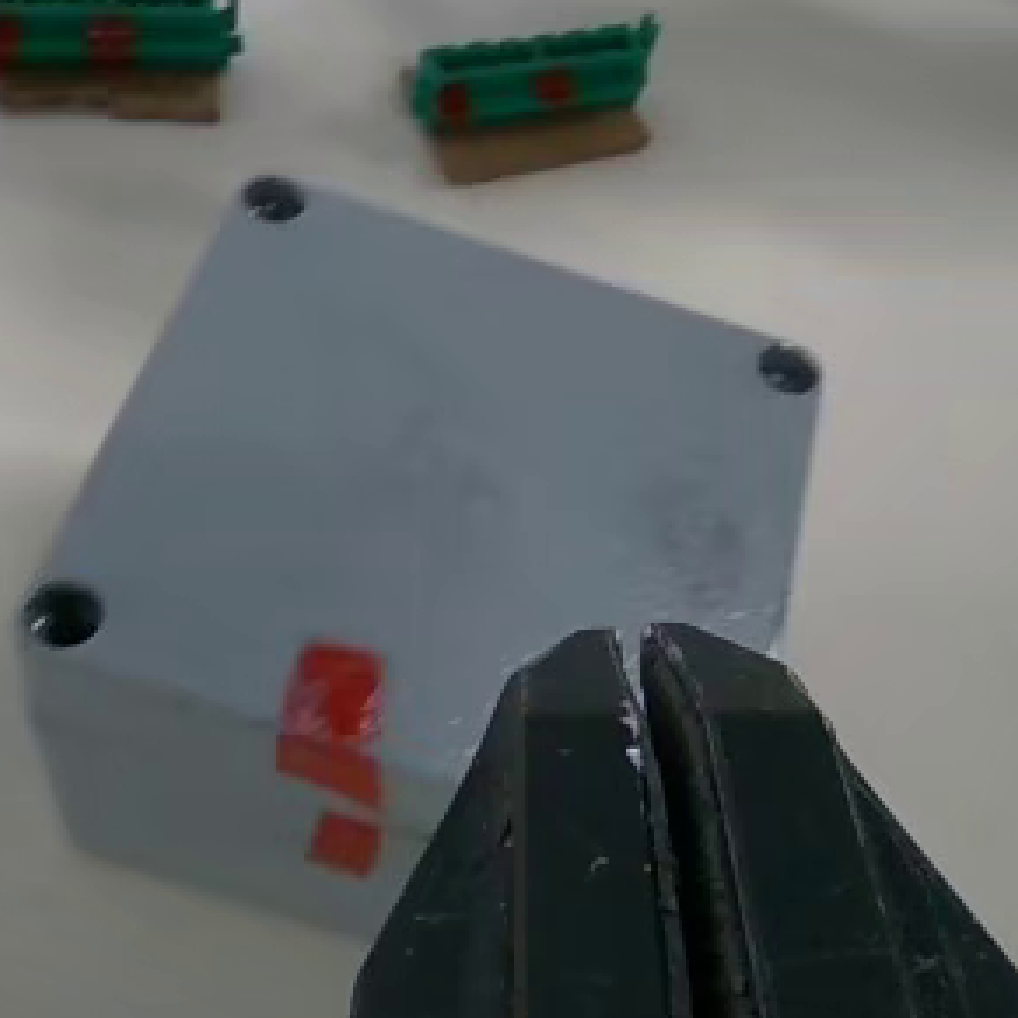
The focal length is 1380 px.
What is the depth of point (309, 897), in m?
0.16
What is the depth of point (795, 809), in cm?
7.1
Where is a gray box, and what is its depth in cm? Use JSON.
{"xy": [411, 453], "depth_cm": 15.5}
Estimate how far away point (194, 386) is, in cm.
15.4
